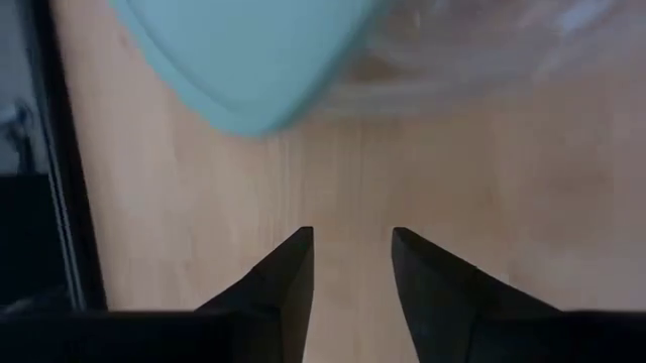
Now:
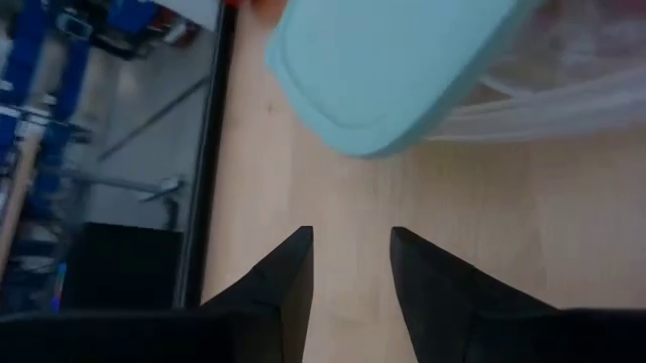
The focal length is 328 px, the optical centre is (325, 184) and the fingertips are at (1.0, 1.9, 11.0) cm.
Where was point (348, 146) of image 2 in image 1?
[233, 127]
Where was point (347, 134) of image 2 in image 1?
[229, 116]
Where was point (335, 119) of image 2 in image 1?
[213, 95]
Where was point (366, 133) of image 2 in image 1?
[250, 115]
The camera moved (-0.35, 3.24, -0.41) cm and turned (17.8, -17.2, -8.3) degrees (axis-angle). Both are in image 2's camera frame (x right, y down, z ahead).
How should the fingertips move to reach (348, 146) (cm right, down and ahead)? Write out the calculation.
In image 1: (233, 127)
Lens distortion: small
Corrected for the turn = (233, 127) rotated by (-17.8, 17.2, 8.3) degrees = (336, 225)
Shift in y = 225 − 146 = 79 px
Pixels from centre = 225 − 184 = 41 px
Depth = (focal length × move down − pixels from centre × move ahead) ÷ shift = (328 × 3.24 − 41 × (-0.41)) ÷ 79 = (1062.72 − (-16.81)) ÷ 79 = 1079.53 ÷ 79 = 13.7 cm
Right of the camera = (x − centre x) × depth ÷ focal length = (348 − 325) × 13.7 ÷ 328 = 1.0 cm
Down from the camera = (y − centre y) × depth ÷ focal length = (146 − 184) × 13.7 ÷ 328 = -1.6 cm
From the fingertips = (right, down, depth) − fingertips = (1.0, -1.6, 13.7) − (1.0, 1.9, 11.0) = (0.0, -3.5, 2.7) cm
Between the fingers? no
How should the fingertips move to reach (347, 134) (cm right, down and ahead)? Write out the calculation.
In image 1: (229, 116)
Lens distortion: small
Corrected for the turn = (229, 116) rotated by (-17.8, 17.2, 8.3) degrees = (334, 215)
Shift in y = 215 − 134 = 81 px
Pixels from centre = 215 − 184 = 31 px
Depth = (focal length × move down − pixels from centre × move ahead) ÷ shift = (328 × 3.24 − 31 × (-0.41)) ÷ 81 = (1062.72 − (-12.71)) ÷ 81 = 1075.43 ÷ 81 = 13.3 cm
Right of the camera = (x − centre x) × depth ÷ focal length = (347 − 325) × 13.3 ÷ 328 = 0.9 cm
Down from the camera = (y − centre y) × depth ÷ focal length = (134 − 184) × 13.3 ÷ 328 = -2.0 cm
From the fingertips = (right, down, depth) − fingertips = (0.9, -2.0, 13.3) − (1.0, 1.9, 11.0) = (-0.1, -3.9, 2.3) cm
Between the fingers? no
